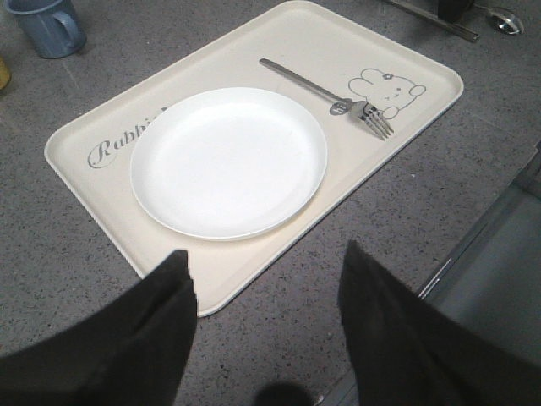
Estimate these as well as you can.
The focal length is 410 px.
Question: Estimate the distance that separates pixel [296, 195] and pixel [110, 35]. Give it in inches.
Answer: 14.4 in

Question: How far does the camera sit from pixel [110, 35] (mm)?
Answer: 558 mm

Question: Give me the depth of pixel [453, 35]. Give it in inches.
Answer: 19.7 in

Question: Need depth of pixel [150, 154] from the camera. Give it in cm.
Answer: 40.5 cm

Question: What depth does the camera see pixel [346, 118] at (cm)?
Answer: 42.8 cm

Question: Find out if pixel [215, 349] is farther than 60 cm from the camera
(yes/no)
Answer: No

